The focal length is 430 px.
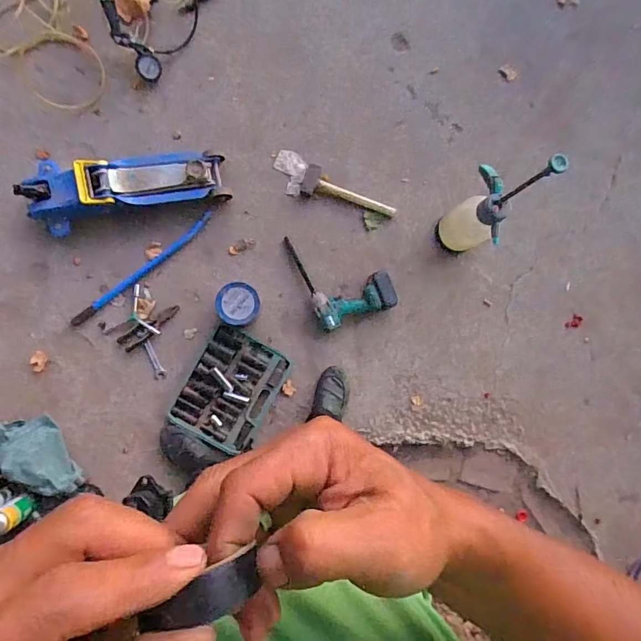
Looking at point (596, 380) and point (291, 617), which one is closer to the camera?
point (291, 617)

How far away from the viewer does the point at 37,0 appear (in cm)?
121.2

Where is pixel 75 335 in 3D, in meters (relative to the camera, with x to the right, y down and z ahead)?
(-0.693, 0.043, 1.217)

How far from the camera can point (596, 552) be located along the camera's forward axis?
4.360ft

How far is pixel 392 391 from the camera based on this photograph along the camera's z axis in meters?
1.301

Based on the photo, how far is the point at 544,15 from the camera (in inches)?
55.48

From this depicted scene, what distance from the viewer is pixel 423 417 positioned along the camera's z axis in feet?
4.271

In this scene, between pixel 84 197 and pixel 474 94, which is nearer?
pixel 84 197

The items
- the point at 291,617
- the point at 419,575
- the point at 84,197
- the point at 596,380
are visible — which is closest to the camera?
the point at 419,575

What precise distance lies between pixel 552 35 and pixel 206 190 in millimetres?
1241

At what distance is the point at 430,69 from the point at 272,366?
3.482ft

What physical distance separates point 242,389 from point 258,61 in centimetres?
99.3

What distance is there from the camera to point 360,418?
1269 millimetres

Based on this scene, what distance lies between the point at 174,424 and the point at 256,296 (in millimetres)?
432

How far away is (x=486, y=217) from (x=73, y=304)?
1.159m

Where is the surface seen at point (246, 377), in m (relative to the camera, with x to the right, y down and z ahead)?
(-0.213, 0.163, 1.233)

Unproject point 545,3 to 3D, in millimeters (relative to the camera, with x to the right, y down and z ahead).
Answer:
(742, -1045, 1418)

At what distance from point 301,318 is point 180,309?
353 millimetres

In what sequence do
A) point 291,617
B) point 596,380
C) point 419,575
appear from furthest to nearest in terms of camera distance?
point 596,380, point 291,617, point 419,575

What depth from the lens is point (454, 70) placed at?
4.516 feet

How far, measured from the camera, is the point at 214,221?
1.263m

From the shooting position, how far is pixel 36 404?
1.191 m

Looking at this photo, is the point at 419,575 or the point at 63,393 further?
the point at 63,393
